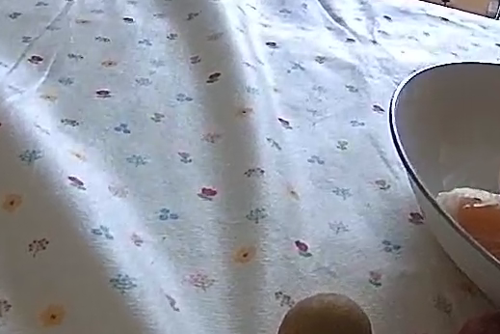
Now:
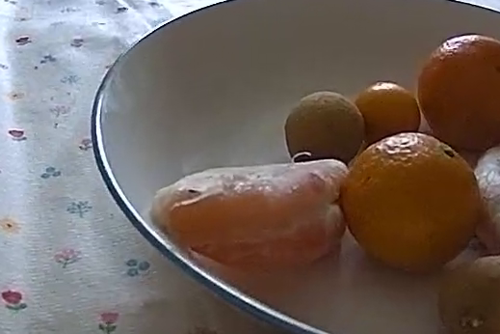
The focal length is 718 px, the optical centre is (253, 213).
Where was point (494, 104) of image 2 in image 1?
out of view
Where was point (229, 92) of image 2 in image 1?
[461, 133]
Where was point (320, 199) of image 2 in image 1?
out of view
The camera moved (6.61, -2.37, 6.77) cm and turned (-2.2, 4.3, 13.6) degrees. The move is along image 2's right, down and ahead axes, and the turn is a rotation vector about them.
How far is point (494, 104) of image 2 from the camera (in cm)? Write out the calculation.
Match in image 1: out of view, so can't triangulate
Depth ≈ 23.6 cm
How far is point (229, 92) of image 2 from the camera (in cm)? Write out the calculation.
Match in image 1: (461, 133)
Lens distortion: too large to triangulate
Depth ≈ 24.8 cm
